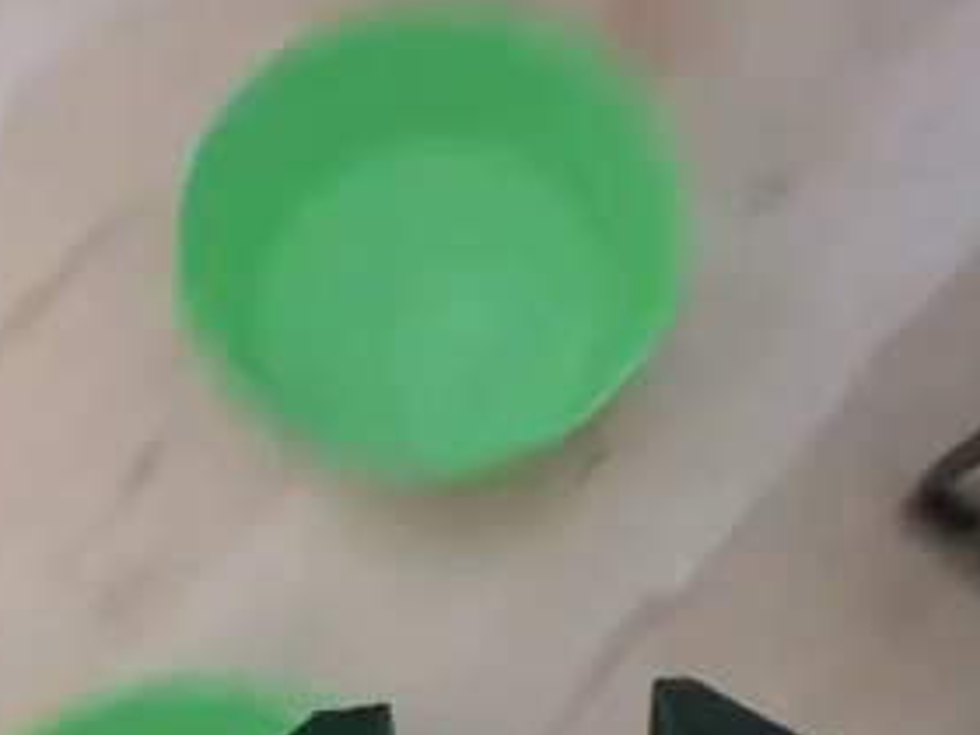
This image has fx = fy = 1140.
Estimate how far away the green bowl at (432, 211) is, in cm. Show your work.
True span: about 12.9 cm
Edge pixels: (259, 408), (608, 59)
Span in pixels = sqrt((608 - 259)^2 + (408 - 59)^2) = 494 px
Depth = focal length * true span / span in pixels = 1140 * 12.9 / 494 = 29.8 cm
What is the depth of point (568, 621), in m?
0.30
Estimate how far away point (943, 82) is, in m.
0.32
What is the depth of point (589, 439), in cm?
30.6
